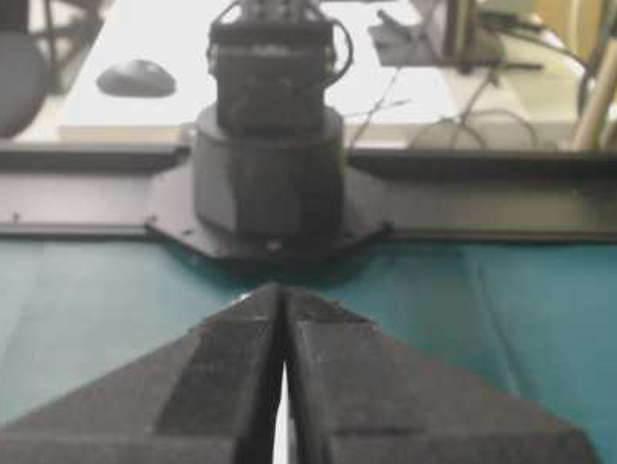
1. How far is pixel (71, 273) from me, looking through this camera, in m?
About 0.685m from the camera.
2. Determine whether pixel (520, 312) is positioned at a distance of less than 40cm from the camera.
no
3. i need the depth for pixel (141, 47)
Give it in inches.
48.3in.
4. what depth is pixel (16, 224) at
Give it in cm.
73.1cm.
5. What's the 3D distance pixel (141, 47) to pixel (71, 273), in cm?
Around 59.8cm.
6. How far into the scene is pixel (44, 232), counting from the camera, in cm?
72.6cm from the camera.
